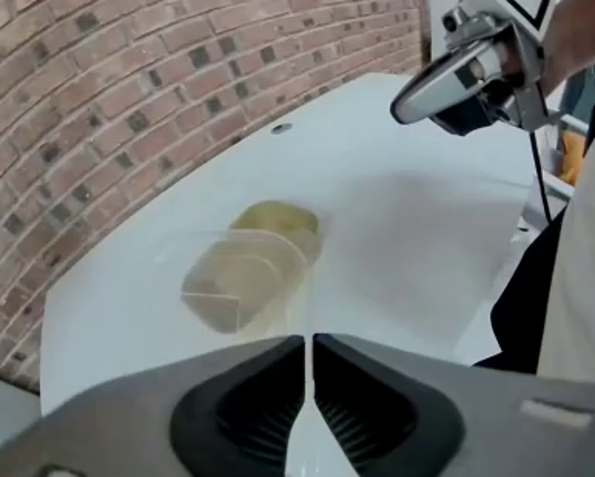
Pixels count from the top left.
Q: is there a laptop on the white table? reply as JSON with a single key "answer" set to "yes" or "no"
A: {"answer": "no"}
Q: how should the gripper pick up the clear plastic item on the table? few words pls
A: gently, by its edge
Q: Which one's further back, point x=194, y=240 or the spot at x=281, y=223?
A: point x=194, y=240
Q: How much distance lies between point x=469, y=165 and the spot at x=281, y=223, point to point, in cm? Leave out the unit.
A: 31.9
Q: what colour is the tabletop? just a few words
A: white
